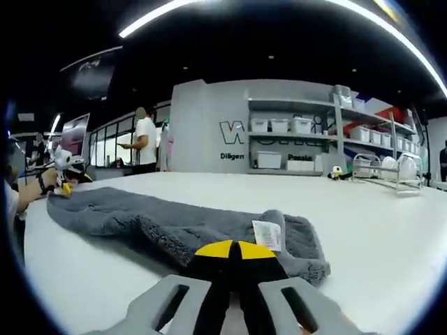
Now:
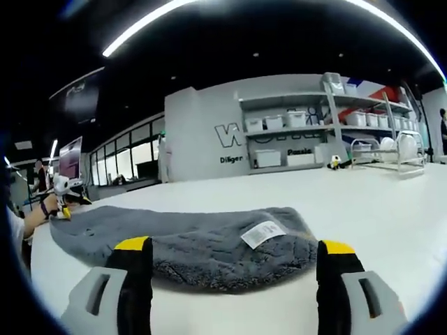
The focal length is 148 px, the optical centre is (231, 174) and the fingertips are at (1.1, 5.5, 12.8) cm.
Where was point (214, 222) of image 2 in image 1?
[222, 219]
